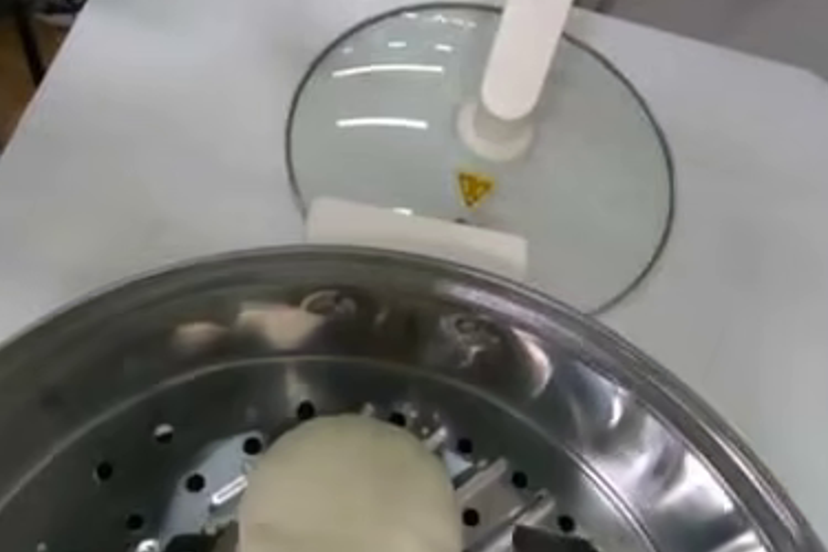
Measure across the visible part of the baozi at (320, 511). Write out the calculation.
True span ≈ 7.4 cm
Opposite edges: (237, 511), (460, 511)
Apparent span = 460 − 237 = 223 px
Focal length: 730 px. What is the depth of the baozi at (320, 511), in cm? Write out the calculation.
Distance = focal length × true span ÷ apparent span = 730 × 7.4 ÷ 223 = 24.2 cm
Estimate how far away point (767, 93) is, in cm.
59.4
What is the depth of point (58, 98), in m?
0.540
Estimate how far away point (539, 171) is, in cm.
53.7
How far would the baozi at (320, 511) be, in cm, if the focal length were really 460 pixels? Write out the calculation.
Distance = focal length × true span ÷ apparent span = 460 × 7.4 ÷ 223 = 15.3 cm
